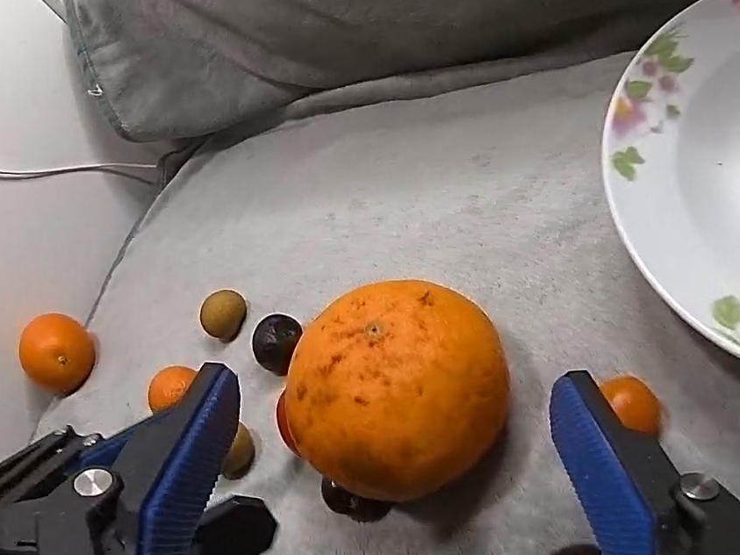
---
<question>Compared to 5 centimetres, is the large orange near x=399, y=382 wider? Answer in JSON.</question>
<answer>{"result": true}</answer>
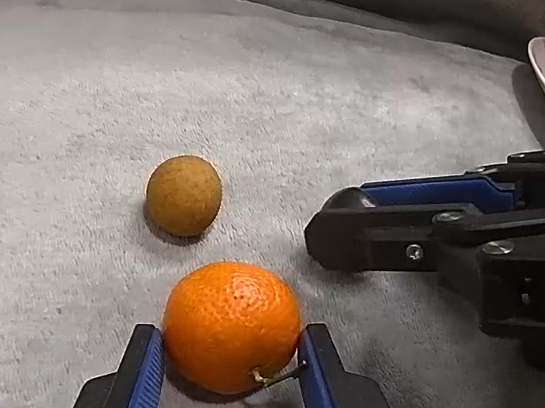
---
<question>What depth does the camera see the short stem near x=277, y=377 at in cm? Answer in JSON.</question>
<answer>{"result_cm": 12.0}</answer>
